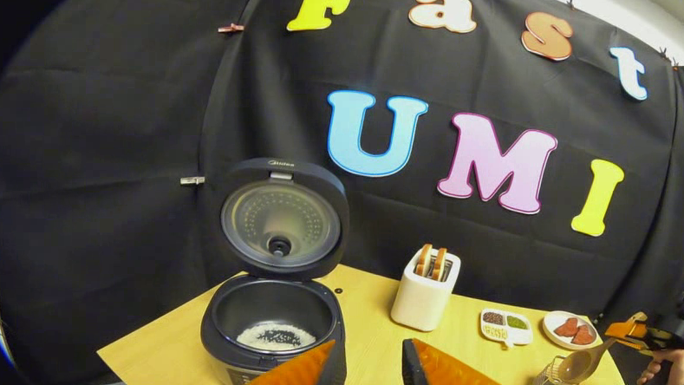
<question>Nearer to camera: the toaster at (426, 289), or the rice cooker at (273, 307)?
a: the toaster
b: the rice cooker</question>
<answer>b</answer>
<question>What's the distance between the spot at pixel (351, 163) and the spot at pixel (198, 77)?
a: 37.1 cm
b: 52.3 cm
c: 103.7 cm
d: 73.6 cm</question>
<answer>d</answer>
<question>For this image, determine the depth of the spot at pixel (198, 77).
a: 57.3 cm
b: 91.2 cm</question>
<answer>b</answer>
